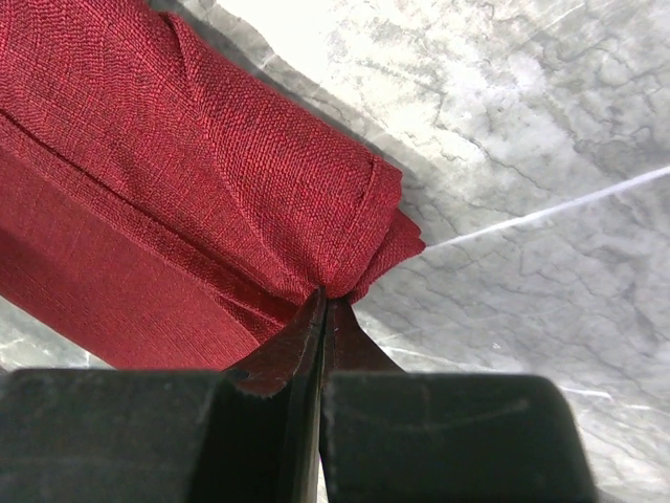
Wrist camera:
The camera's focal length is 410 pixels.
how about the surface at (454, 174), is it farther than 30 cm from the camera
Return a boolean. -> false
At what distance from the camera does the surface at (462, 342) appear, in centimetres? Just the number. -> 15.7
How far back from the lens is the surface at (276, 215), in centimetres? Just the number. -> 12.1
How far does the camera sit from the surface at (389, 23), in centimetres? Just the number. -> 10.5
